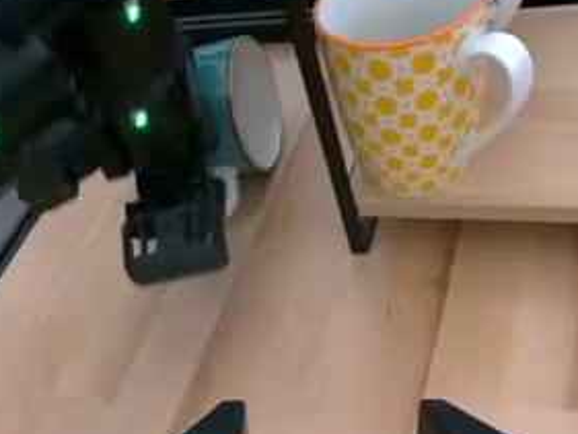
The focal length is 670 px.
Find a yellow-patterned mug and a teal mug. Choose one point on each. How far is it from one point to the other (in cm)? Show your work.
Yellow-patterned mug: at (412, 46), depth ≈ 30.1 cm
Teal mug: at (237, 91), depth ≈ 45.1 cm
Difference in the image plane ≈ 9.2 cm
Depth difference = 45.1 - 30.1 = 15.0 cm
Straight-line distance = sqrt(difference in the image plane^2 + depth difference^2) = sqrt(9.2^2 + 15.0^2) = 17.6 cm
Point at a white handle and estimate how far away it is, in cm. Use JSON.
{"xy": [494, 48], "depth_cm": 30.4}
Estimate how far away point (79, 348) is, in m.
0.45
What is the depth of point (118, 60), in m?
0.32
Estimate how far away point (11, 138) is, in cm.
29.7
